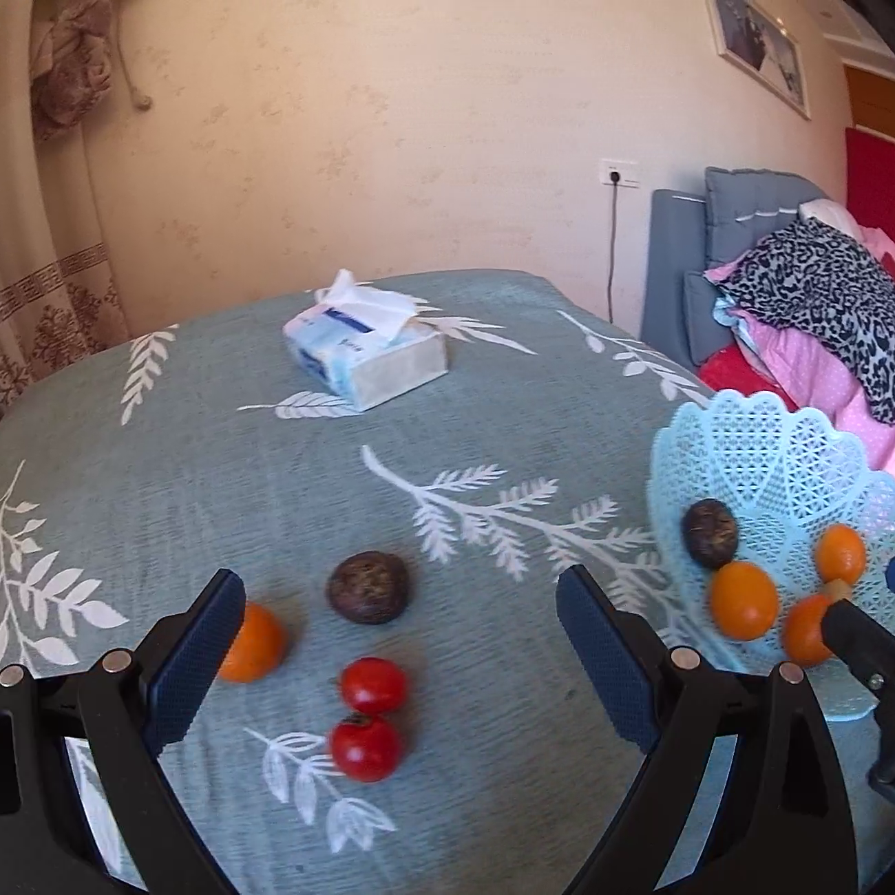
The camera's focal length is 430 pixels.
Operator: How wide is the dark brown fruit at pixel column 367, row 587, so I know how far to open the claw, in cm?
Robot: 4.3 cm
Operator: Taking depth into account, what's the distance between the tissue box at pixel column 367, row 352 and the teal leaf-print cloth at pixel column 199, row 482, in cm?
Robot: 15.8 cm
